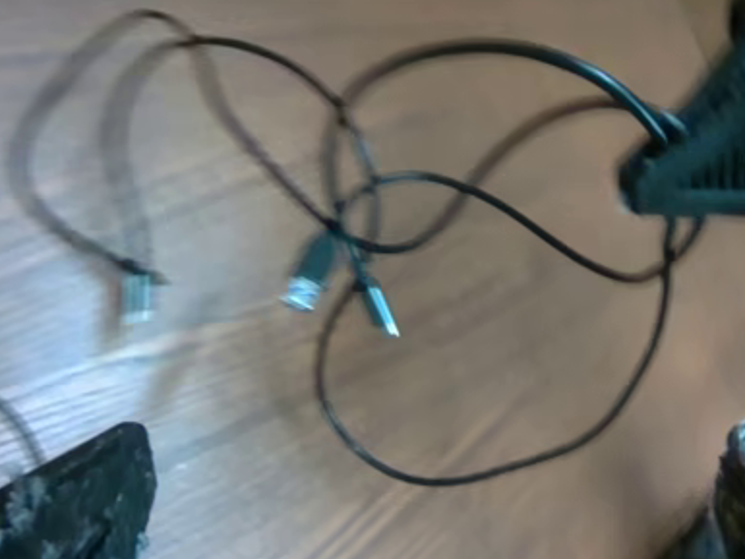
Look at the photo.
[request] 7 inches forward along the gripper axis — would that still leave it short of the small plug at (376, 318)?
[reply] yes
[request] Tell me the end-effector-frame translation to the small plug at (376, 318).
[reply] left 2.2 inches, then down 8.2 inches, then forward 14.1 inches
